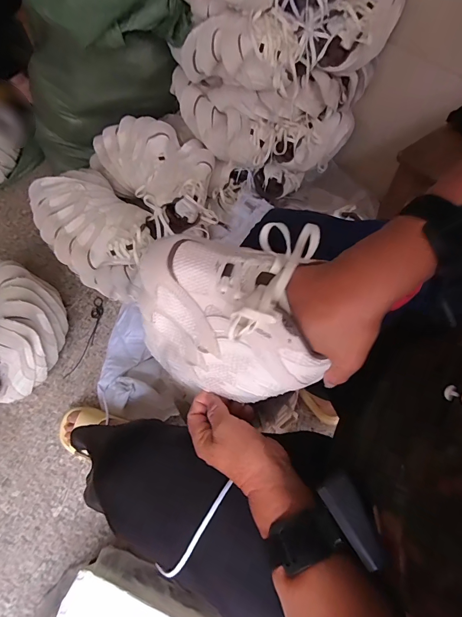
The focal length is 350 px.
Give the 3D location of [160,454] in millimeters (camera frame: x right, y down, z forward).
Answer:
(-75, 156, 370)

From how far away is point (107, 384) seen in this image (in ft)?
2.763

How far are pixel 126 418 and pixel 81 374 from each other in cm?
18.1

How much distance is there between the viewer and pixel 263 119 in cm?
83.4

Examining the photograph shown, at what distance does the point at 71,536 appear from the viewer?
0.717 meters

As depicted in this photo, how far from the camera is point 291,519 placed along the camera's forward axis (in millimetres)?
287

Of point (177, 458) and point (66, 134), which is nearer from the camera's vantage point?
point (177, 458)

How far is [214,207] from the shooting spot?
1.005m

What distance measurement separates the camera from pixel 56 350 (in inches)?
33.58

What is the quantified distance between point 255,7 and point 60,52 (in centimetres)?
48.8

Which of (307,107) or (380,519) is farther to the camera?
(307,107)

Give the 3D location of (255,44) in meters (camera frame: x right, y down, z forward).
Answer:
(0.048, -0.511, 0.670)

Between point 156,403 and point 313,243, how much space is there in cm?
60.0

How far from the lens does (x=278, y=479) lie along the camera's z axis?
309 mm

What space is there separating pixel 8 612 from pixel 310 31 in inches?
50.13

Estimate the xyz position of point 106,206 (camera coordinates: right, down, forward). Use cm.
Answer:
(-28.4, -23.2, 78.8)

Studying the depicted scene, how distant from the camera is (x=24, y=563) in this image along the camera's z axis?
2.293 feet

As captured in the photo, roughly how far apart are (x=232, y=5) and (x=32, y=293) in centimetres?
73.6

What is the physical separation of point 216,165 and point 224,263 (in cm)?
65.0

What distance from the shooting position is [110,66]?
841 mm

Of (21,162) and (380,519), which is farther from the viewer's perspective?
(21,162)

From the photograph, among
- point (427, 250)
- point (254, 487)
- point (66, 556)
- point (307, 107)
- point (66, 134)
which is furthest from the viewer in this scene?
point (66, 134)

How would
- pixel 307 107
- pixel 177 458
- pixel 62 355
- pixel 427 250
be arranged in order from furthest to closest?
1. pixel 62 355
2. pixel 307 107
3. pixel 177 458
4. pixel 427 250
